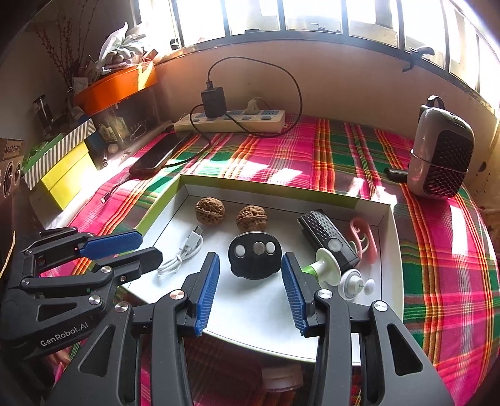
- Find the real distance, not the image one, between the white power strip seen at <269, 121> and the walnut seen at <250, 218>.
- Roughly 246 millimetres.
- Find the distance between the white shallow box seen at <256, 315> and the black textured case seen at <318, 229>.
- Best guess: 90 millimetres.
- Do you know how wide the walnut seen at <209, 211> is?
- I'd put it at 30 millimetres.
